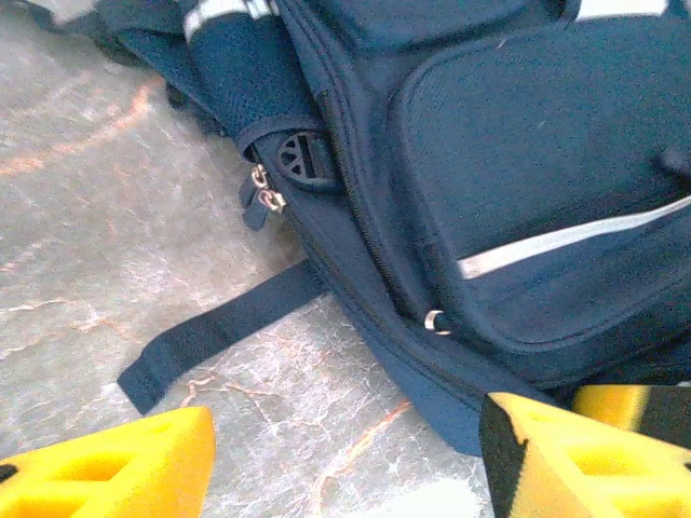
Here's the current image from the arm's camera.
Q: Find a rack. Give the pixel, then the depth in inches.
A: No rack in view, so I can't say.
